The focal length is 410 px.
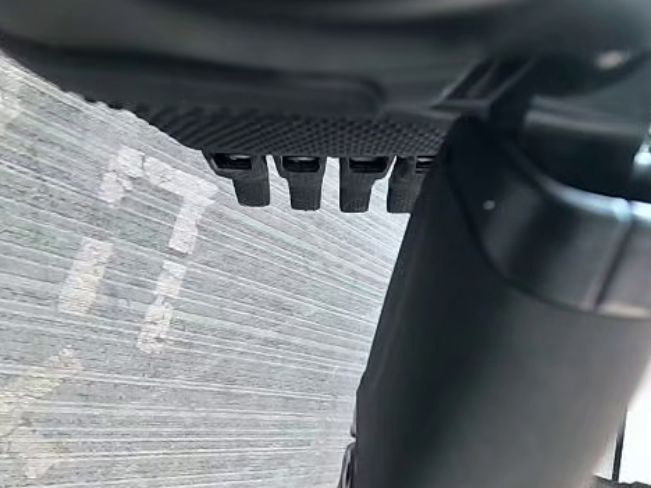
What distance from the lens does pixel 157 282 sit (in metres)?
0.657

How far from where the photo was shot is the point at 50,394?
55.4 cm

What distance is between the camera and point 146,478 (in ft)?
2.078

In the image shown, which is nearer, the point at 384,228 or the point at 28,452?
the point at 28,452

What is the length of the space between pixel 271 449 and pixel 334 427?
0.185 metres

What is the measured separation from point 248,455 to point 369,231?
568 millimetres

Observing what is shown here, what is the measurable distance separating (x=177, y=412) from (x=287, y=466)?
29.5 cm

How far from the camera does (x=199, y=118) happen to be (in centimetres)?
7.4

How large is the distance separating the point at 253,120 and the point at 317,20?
0.031 meters

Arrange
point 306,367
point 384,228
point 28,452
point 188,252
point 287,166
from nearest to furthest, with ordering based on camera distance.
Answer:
point 287,166, point 28,452, point 188,252, point 306,367, point 384,228

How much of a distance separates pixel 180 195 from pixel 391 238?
1.927ft

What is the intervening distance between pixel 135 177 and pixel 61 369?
0.952 feet

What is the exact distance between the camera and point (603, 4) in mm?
40

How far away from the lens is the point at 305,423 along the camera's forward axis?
86.7cm

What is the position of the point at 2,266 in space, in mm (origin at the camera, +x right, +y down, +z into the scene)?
(-399, 28, 519)

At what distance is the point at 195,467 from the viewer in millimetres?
690

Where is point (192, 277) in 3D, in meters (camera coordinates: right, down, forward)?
(-0.222, 0.056, 0.695)

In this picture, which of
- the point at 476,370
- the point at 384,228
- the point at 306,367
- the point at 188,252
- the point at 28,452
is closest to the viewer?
the point at 476,370

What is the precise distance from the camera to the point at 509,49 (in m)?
0.045

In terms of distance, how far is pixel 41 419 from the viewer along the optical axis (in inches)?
21.44

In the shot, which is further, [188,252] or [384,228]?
[384,228]

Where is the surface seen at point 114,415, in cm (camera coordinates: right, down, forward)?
(-31.4, 25.6, 60.7)
